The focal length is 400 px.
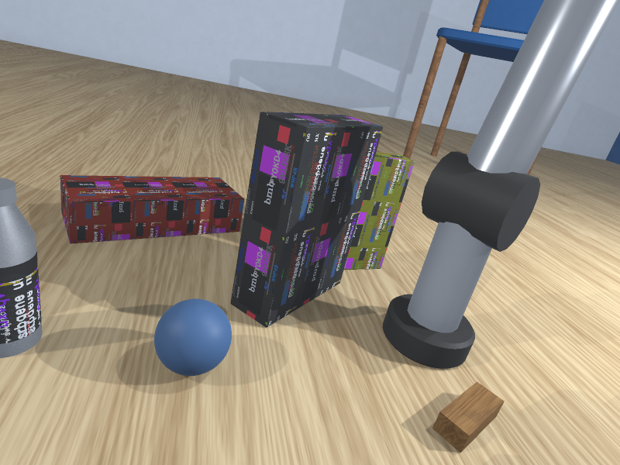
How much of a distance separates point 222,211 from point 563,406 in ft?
1.642

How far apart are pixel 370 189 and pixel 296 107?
197.2 centimetres

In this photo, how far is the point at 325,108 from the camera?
106.59 inches

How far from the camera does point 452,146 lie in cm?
223.9

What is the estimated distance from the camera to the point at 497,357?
0.487 m

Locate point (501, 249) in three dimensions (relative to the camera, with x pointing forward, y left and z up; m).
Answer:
(0.400, -0.190, -0.017)

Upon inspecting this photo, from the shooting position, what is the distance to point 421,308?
1.476 feet

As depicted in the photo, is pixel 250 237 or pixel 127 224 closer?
pixel 250 237

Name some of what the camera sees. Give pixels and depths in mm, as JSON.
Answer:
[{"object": "block", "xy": [467, 416], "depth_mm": 358}, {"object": "box", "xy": [301, 209], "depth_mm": 407}, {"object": "ball", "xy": [192, 337], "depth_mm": 329}]

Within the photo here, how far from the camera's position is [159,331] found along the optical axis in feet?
1.111

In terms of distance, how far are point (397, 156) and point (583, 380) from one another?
14.25 inches

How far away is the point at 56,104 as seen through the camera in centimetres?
120.5

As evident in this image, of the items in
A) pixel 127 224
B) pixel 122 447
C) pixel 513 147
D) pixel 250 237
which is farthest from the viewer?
pixel 127 224

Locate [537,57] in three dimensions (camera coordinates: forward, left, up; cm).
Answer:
(36.9, -20.9, 16.0)

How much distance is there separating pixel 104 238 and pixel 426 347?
0.432m

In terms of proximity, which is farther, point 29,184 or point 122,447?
point 29,184

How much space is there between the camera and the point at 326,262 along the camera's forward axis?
50.7 centimetres

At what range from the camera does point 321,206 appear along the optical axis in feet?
1.438
